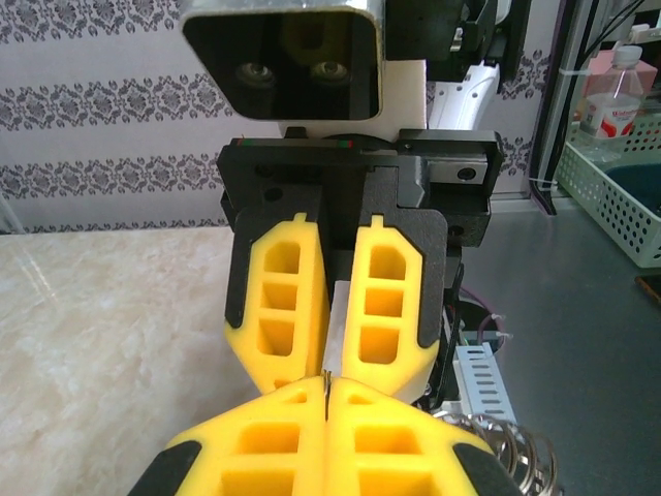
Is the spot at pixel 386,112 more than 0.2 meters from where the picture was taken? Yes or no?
No
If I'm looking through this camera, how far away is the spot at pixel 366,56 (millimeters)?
~89 millimeters
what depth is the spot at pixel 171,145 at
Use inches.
~27.7 inches
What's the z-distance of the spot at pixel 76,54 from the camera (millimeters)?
~621 millimeters
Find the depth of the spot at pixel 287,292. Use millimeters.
~122 millimeters
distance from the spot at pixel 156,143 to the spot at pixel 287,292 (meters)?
~0.675 meters
